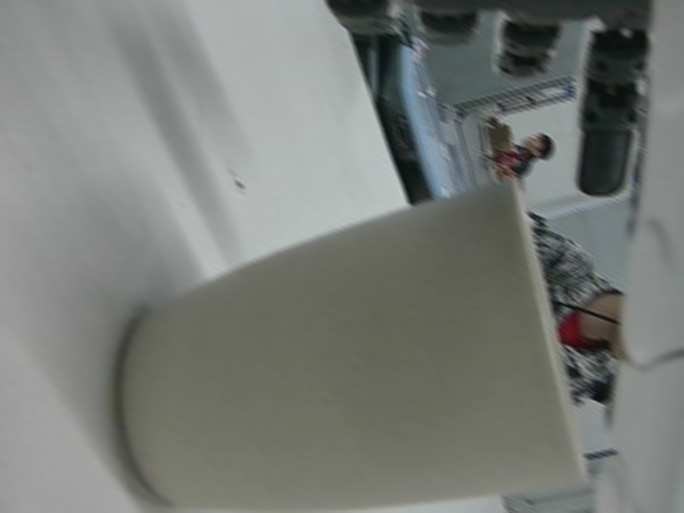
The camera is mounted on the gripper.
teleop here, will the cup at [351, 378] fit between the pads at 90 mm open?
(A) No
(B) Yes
B

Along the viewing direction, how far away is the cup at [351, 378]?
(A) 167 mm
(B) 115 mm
A

